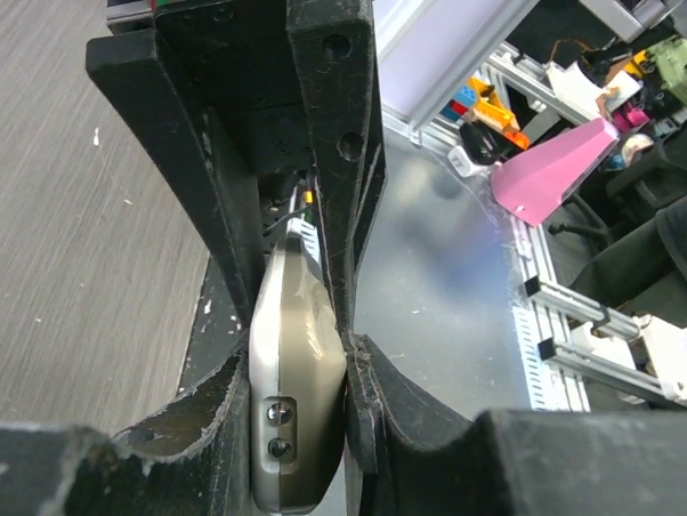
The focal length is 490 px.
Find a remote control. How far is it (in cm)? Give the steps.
Position in the image: (291, 308)
Endpoints: (249, 365), (345, 368)
Apparent span = sqrt((345 - 249)**2 + (368 - 365)**2) = 96 px
Actual span ~ 2.1 cm
Depth = focal length * actual span / apparent span = 490 * 2.1 / 96 = 10.7 cm
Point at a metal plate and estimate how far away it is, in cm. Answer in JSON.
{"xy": [427, 287], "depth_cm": 68.8}
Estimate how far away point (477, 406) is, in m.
0.620
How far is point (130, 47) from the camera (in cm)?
13.4
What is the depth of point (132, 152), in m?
0.557
